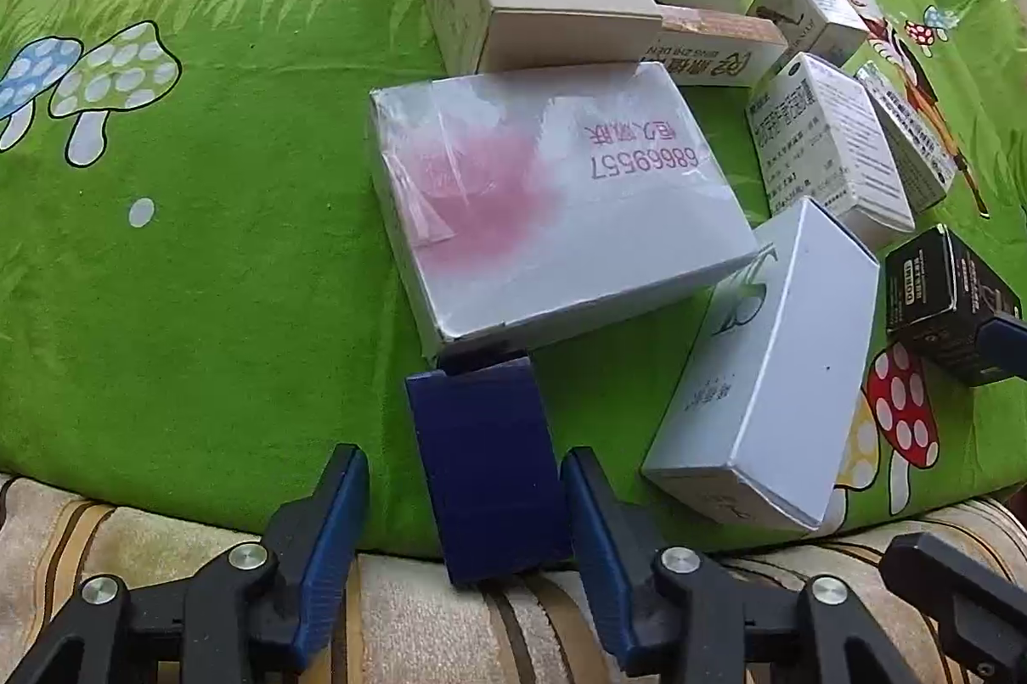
What's the actual width across the dark blue box? Answer in a sentence.

To fit around the dark blue box, the fingers should spread 28 millimeters.

Estimate how far the pink blotch at (548, 208) lies from the dark blue box at (488, 464) in the physical scene. Answer in a sentence.

A straight line from the dark blue box to the pink blotch would be 58 millimeters long.

Which is closest to the camera between the dark blue box and the green cartoon cloth? Answer in a sentence.

Comparing the dark blue box and the green cartoon cloth, the smaller distance from the camera belongs to the dark blue box.

How far is the pink blotch from where the picture was taken? Answer in a sentence.

Looking through the camera, the pink blotch is about 114 millimeters away.

